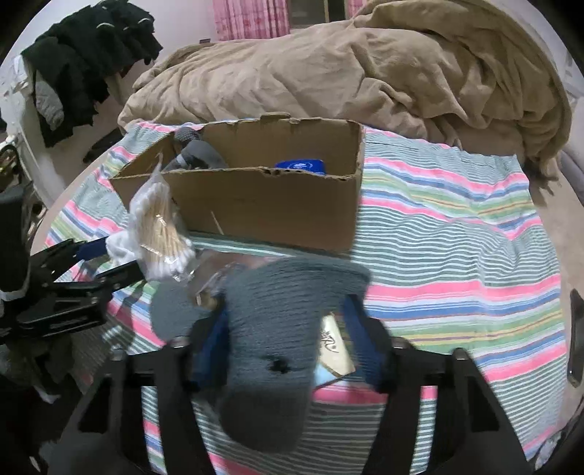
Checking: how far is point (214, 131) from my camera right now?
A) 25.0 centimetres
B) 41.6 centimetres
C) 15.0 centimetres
A) 25.0 centimetres
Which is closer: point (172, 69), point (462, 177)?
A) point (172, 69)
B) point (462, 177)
B) point (462, 177)
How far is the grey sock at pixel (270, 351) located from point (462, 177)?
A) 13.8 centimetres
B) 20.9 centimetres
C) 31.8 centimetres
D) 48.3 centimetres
C) 31.8 centimetres
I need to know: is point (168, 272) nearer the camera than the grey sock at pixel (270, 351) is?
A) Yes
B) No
B) No
